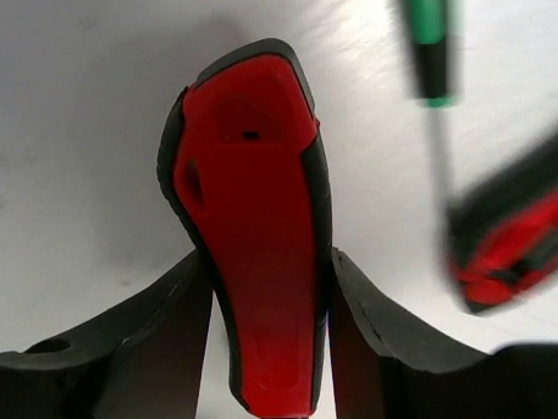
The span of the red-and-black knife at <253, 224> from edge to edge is three centimetres.
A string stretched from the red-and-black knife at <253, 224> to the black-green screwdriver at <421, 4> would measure seven centimetres.
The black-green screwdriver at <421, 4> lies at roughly thirteen centimetres from the camera.
